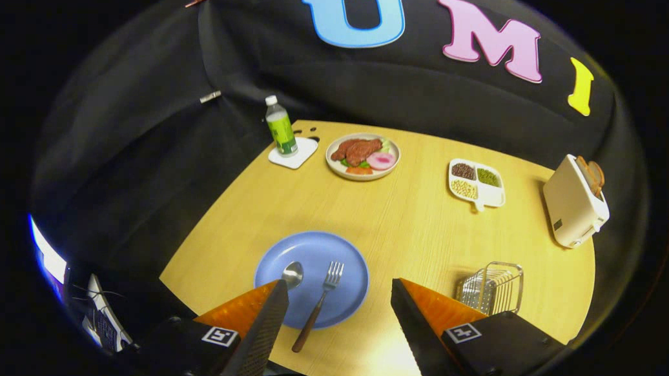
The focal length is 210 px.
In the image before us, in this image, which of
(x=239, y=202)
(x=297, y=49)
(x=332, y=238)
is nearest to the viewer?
(x=332, y=238)

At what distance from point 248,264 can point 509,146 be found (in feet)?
2.92

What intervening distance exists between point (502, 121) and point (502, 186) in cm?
29.3

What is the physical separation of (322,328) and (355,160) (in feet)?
1.47

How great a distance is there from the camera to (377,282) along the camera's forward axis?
322 mm

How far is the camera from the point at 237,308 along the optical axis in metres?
0.09

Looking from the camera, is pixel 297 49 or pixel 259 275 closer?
pixel 259 275

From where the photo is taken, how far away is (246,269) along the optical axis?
37.0cm

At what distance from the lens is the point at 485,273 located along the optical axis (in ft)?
0.76

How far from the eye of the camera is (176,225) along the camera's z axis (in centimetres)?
73.7

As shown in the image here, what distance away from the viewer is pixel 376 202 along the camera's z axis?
0.46 meters

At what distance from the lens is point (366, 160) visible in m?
0.56

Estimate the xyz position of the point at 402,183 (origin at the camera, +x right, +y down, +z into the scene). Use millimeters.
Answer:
(166, -14, 500)

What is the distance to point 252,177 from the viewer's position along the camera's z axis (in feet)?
1.96

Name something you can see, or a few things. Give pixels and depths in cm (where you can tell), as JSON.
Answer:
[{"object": "wire cutlery holder", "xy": [492, 286]}, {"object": "green-labelled bottle", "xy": [281, 127], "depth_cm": 55.7}, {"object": "fork", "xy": [320, 302], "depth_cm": 28.6}, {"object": "white toaster", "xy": [575, 202]}, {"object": "spoon", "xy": [292, 273], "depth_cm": 34.1}, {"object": "blue plate", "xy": [350, 270], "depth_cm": 34.0}]

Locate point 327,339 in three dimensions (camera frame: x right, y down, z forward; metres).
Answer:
(-0.013, 0.275, 0.253)

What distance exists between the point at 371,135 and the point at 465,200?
1.186 ft

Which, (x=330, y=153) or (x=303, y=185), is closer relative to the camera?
(x=303, y=185)
